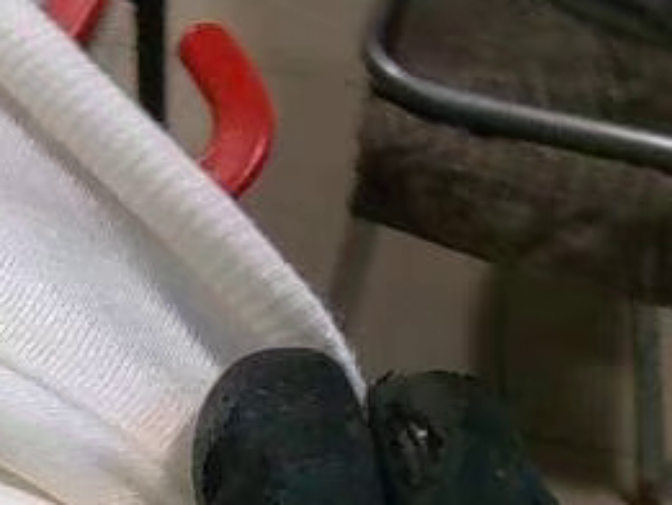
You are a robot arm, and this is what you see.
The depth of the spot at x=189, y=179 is 10.0 cm.
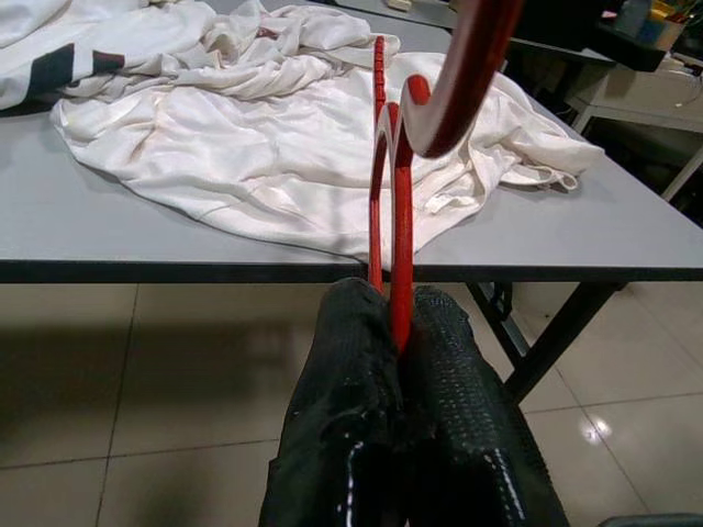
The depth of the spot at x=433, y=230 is 32.7 cm.
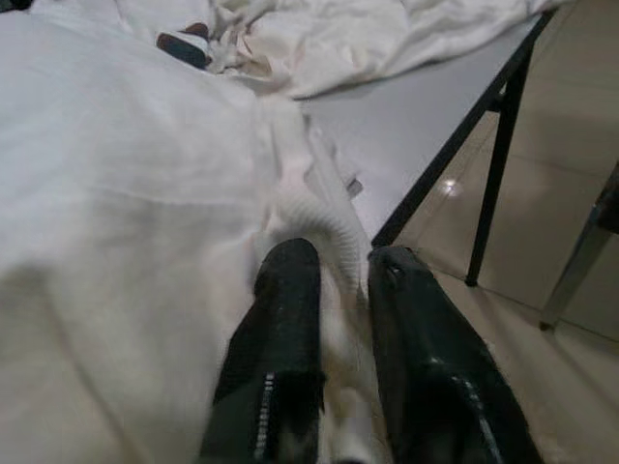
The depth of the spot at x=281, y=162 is 14.1 cm.
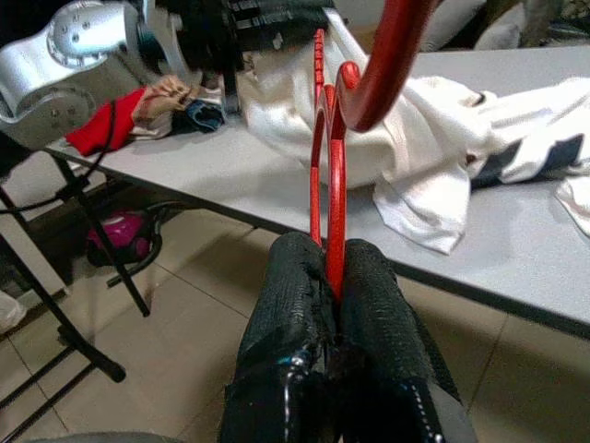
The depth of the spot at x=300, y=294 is 6.5 cm.
